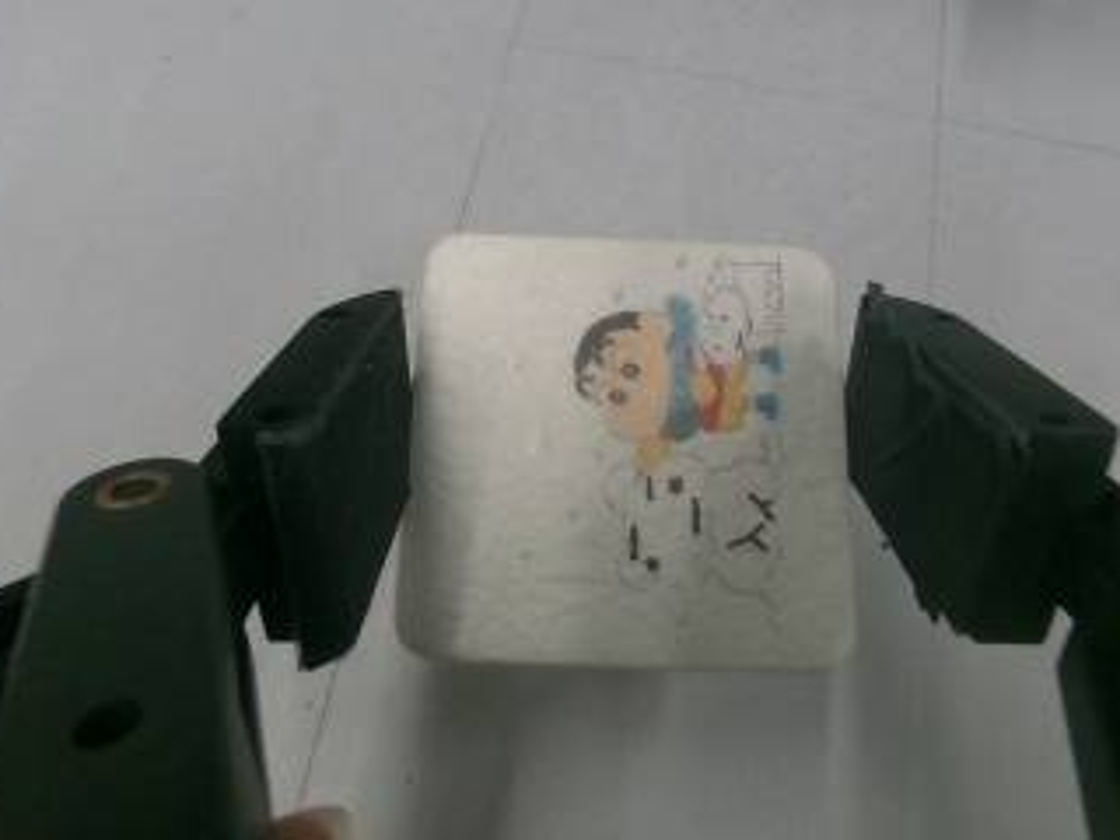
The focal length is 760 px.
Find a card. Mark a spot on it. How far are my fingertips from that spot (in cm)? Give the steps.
Where the fingertips would meet: pixel (611, 387), depth: about 10.8 cm
Card: pixel (624, 526), depth: about 8.7 cm
Forward = object depth - fingertip depth = 8.7 - 10.8 = -2.1 cm
Right of the fingertips: about 0.1 cm
Down from the fingertips: about 1.7 cm
Straight-line distance = sqrt(forward^2 + right^2 + down^2) = sqrt((-2.1)^2 + 0.1^2 + 1.7^2) = 2.7 cm
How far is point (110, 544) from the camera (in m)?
0.062
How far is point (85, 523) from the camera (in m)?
0.064
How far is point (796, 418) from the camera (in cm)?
9.2
